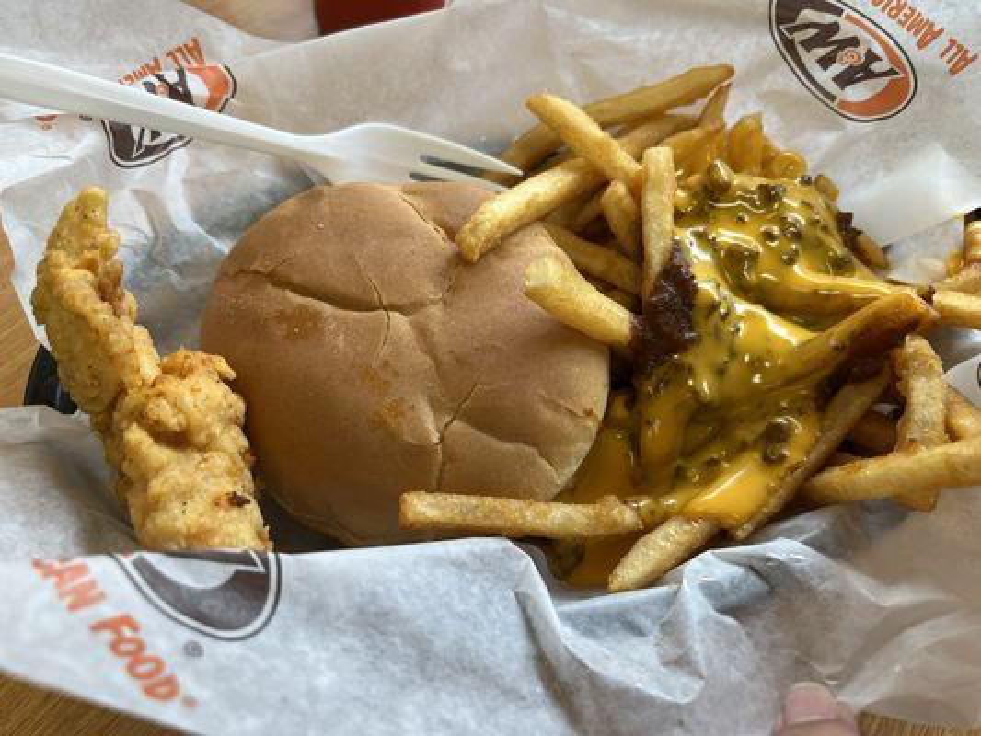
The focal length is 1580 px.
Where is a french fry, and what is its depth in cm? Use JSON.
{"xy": [516, 516], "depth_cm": 39.1}
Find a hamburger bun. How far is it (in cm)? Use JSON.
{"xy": [396, 359], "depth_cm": 41.5}
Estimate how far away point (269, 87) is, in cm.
51.5
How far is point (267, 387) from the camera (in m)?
0.42
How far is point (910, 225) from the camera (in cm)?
48.7
